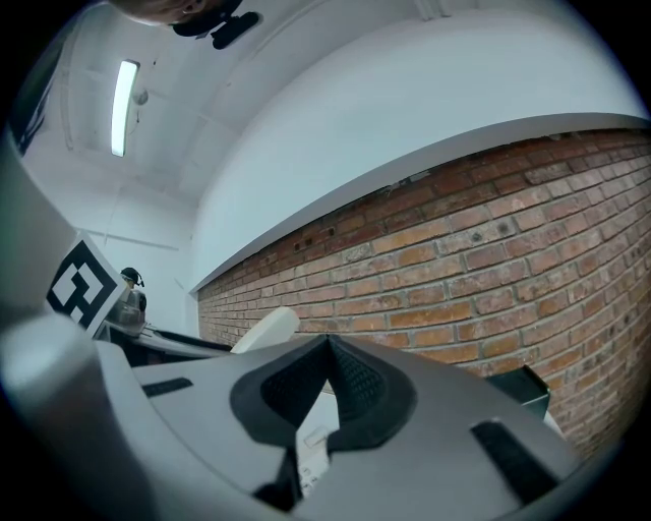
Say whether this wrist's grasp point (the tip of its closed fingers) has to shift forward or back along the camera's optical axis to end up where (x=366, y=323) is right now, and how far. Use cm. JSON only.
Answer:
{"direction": "forward", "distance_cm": 36.1}

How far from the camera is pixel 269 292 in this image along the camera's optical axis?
2.598ft

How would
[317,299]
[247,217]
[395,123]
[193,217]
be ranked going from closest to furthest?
[395,123] → [317,299] → [247,217] → [193,217]

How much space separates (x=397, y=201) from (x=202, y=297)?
94.15 inches

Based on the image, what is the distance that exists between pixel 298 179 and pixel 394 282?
1.664ft

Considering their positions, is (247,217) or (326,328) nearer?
(326,328)

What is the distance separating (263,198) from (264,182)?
0.365ft

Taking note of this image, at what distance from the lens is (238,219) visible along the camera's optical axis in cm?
85.9

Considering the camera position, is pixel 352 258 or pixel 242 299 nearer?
pixel 352 258

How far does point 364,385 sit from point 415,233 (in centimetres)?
45.5

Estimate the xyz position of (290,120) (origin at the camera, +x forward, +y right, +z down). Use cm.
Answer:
(72.7, -22.4, -84.4)

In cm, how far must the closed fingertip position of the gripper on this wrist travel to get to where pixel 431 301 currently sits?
39.9

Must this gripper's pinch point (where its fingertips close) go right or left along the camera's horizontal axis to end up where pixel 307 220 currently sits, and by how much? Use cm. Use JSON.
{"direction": "left", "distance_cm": 7.2}

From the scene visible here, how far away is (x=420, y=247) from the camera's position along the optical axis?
408 mm

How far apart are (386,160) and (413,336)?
49.3 cm

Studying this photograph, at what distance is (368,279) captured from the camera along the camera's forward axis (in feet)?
1.60

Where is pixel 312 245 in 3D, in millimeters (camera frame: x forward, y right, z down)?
(653, -63, -62)

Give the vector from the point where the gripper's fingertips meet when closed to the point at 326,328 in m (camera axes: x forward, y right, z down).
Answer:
(0.447, 0.002, 0.204)

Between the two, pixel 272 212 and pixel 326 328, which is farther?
pixel 272 212

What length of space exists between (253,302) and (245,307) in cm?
12.1

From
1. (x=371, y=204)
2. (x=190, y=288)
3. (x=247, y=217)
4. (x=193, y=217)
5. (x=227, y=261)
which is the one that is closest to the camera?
(x=371, y=204)

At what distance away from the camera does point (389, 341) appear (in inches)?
16.39

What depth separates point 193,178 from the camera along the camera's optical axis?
193.0 cm

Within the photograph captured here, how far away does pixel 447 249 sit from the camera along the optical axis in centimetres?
36.4

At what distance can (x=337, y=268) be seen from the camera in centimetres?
56.5

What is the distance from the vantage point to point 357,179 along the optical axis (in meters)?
0.41

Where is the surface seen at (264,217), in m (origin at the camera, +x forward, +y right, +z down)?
(0.658, -0.284, -0.196)
